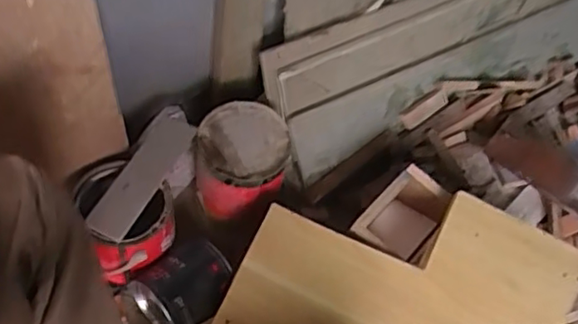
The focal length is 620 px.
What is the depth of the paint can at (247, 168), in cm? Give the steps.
Edges: (236, 101), (236, 219)
True size ~ 20.1 cm
Apparent size = 219 - 101 = 118 px
Distance = focal length * true size / apparent size = 620 * 20.1 / 118 = 105.6 cm
